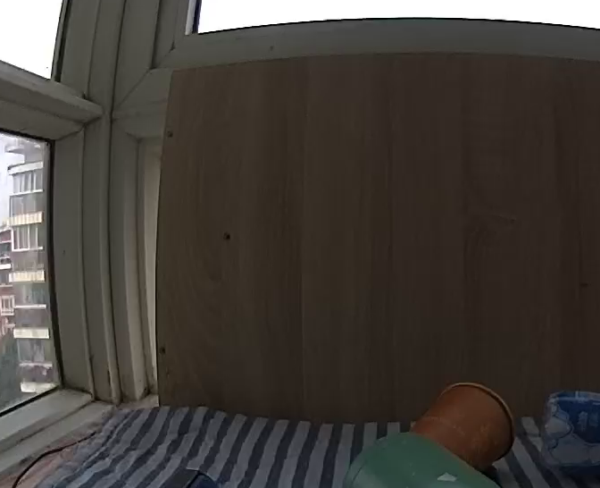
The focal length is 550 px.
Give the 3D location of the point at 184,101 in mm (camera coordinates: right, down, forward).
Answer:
(-143, -168, 632)

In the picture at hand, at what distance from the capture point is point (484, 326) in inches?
20.87

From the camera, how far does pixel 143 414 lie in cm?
54.3

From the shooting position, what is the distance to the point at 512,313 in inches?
20.69

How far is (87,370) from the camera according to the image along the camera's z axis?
0.657m

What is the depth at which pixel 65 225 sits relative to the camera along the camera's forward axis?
652 millimetres

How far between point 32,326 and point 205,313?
0.756 ft

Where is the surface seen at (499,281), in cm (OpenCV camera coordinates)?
(20.2, 3.6, 53.2)

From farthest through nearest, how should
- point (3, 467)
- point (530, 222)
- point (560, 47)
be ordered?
point (560, 47) > point (530, 222) > point (3, 467)

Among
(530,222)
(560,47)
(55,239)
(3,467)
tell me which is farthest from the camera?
(55,239)

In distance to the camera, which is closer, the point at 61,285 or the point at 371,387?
the point at 371,387

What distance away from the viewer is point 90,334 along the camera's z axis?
2.172ft

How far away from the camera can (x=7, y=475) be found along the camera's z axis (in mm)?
445

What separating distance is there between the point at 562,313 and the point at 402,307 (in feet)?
0.550

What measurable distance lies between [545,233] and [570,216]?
3.4 centimetres

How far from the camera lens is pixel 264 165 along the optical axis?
599 mm

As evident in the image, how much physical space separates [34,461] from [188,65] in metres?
0.481

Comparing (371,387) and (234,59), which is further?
(234,59)

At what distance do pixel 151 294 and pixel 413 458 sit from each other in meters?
0.503

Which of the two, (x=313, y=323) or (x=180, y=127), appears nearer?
(x=313, y=323)

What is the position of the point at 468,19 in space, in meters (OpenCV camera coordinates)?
(0.185, -0.274, 0.599)

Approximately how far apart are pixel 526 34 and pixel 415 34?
13.1 cm

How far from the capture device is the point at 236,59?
656 mm
